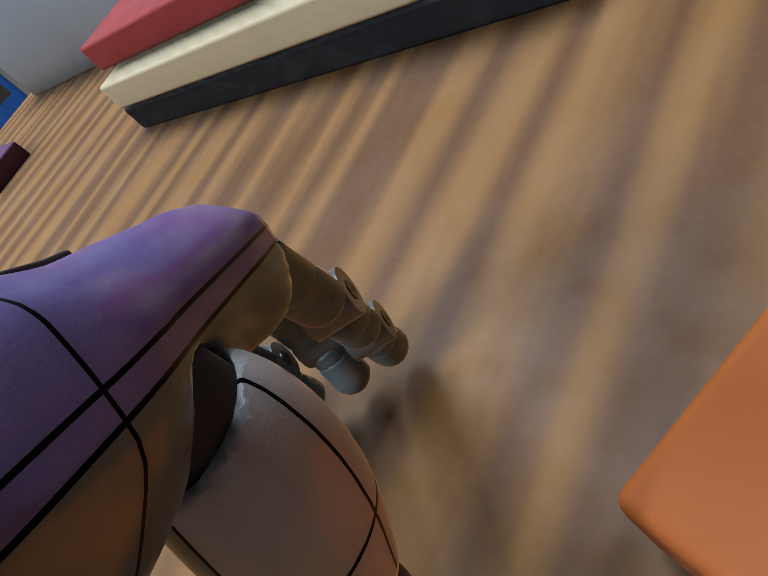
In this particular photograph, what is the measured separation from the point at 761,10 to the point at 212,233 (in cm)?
22.1

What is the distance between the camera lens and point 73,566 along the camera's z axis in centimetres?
6.0

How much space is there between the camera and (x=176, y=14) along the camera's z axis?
1.499ft

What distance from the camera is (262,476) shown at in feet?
0.282

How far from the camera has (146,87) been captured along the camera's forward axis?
1.693 feet

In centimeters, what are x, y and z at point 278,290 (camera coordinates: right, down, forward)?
(-2.0, 0.0, 12.3)

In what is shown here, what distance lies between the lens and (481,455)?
0.196 meters

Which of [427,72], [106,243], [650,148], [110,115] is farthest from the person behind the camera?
[110,115]

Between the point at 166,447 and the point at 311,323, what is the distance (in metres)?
0.098

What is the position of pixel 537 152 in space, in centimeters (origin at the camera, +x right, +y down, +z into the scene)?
(6.1, -5.4, 25.8)

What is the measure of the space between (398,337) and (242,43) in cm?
28.9

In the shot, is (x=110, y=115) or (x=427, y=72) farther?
(x=110, y=115)

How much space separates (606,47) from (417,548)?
21.0cm

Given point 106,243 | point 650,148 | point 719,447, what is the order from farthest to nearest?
point 650,148, point 719,447, point 106,243

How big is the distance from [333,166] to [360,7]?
0.292 ft

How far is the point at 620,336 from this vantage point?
19.1cm

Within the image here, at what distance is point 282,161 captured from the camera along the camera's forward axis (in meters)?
0.387

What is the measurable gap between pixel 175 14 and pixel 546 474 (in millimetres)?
416

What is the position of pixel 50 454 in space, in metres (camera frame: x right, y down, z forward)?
(-0.031, 0.016, 0.061)

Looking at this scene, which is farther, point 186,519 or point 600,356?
point 600,356

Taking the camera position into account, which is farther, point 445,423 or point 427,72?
point 427,72

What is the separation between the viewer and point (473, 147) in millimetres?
285

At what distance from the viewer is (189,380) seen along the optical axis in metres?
0.082
